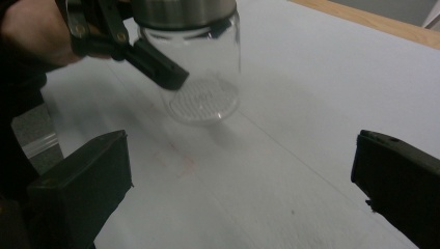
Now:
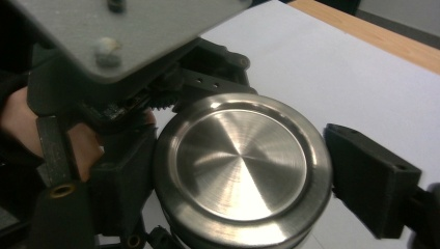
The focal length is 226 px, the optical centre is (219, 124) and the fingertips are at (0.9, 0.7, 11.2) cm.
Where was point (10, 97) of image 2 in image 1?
[7, 10]
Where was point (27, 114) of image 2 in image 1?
[31, 11]
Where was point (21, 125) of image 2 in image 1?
[22, 24]
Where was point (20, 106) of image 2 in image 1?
[19, 10]
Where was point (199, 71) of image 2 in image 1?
out of view
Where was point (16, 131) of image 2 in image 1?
[17, 31]
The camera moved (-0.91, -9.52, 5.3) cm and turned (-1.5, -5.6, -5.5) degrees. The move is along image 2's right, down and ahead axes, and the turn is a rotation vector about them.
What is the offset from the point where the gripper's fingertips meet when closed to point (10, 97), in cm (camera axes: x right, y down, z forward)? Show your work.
In image 1: (7, 10)
Lens distortion: small
Without the rotation = (7, 10) rotated by (1.5, 5.6, 5.5) degrees = (54, -6)
Disparity in y = -6 - 97 = -103 px
Pixels from centre = -6 - 124 = -130 px
Depth = (focal length * move down - pixels from centre * move ahead) / disparity = (226 * (-9.52) - (-130) * 5.3) / (-103) = (-2151.52 - (-689)) / (-103) = -1462.52 / (-103) = 14.2 cm
Right of the camera = (x - centre x) * depth / focal length = (10 - 219) * 14.2 / 226 = -13.1 cm
Down from the camera = (y - centre y) * depth / focal length = (97 - 124) * 14.2 / 226 = -1.7 cm
Offset = (right, down, depth) - fingertips = (-13.1, -1.7, 14.2) - (0.9, 0.7, 11.2) = (-14.0, -2.4, 3.0) cm
Is that point where the fingertips would close? no
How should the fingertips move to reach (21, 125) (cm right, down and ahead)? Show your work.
In image 1: (22, 24)
Lens distortion: small
Without the rotation = (22, 24) rotated by (1.5, 5.6, 5.5) degrees = (66, 8)
Disparity in y = 8 - 125 = -117 px
Pixels from centre = 8 - 124 = -116 px
Depth = (focal length * move down - pixels from centre * move ahead) / disparity = (226 * (-9.52) - (-116) * 5.3) / (-117) = (-2151.52 - (-614.8)) / (-117) = -1536.72 / (-117) = 13.1 cm
Right of the camera = (x - centre x) * depth / focal length = (21 - 219) * 13.1 / 226 = -11.5 cm
Down from the camera = (y - centre y) * depth / focal length = (125 - 124) * 13.1 / 226 = 0.1 cm
Offset = (right, down, depth) - fingertips = (-11.5, 0.1, 13.1) - (0.9, 0.7, 11.2) = (-12.4, -0.6, 1.9) cm
Is that point where the fingertips would close? no
